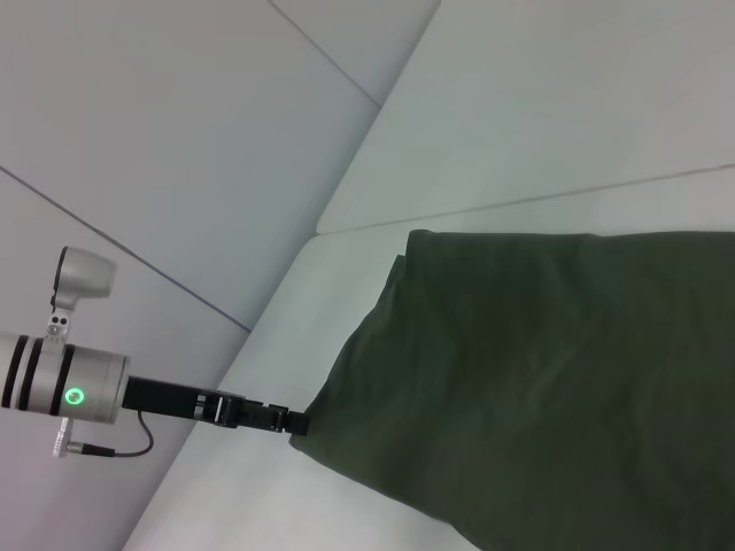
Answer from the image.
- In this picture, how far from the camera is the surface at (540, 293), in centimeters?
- approx. 52.9 cm
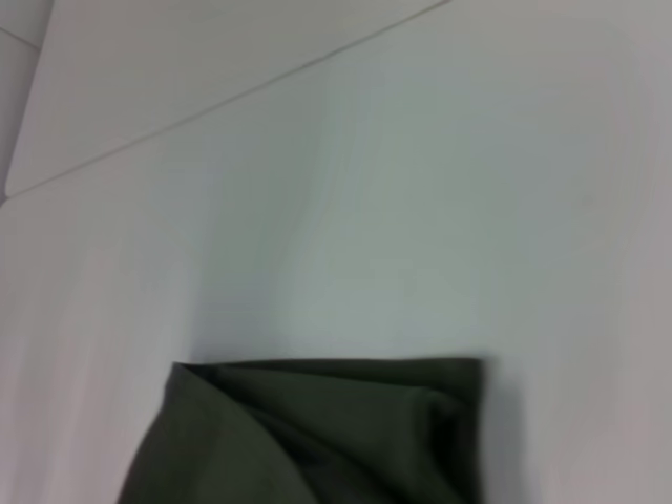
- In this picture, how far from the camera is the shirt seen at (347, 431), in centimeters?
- approx. 32.5 cm
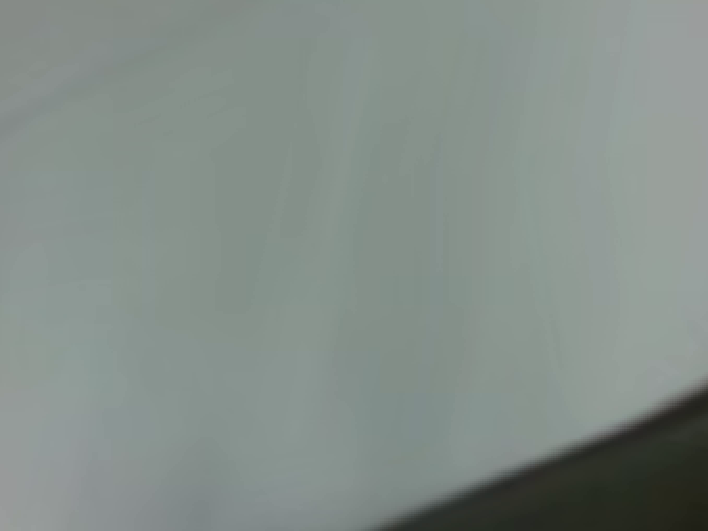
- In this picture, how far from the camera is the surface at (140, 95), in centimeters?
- approx. 61.2 cm
